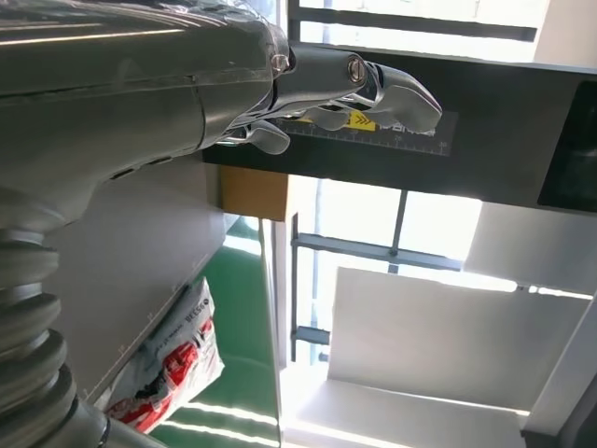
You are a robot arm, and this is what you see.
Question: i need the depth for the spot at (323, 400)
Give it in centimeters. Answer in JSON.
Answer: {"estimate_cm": 290.0}

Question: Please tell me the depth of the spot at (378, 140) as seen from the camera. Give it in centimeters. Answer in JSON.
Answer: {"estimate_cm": 41.4}

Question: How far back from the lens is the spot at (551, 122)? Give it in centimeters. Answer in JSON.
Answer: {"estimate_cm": 36.4}

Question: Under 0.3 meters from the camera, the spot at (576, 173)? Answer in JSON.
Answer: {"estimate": false}

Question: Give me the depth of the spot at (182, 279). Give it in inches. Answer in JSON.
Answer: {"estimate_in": 18.6}

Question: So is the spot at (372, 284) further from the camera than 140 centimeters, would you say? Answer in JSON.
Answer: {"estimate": true}

